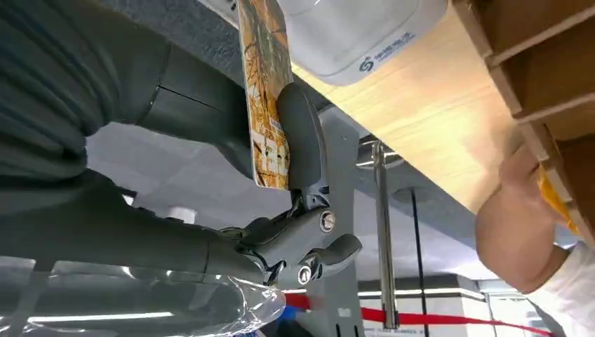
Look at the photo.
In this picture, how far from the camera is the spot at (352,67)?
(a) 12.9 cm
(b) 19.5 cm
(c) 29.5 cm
b
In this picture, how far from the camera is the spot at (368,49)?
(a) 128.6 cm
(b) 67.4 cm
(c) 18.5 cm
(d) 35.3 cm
c
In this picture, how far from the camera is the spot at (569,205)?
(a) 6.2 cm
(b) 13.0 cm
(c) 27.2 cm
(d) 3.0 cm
b
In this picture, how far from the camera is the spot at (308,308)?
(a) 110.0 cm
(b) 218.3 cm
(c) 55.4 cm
a
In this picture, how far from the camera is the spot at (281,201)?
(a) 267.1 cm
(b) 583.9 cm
a
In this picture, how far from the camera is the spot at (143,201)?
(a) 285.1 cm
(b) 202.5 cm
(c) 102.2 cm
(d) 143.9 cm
a
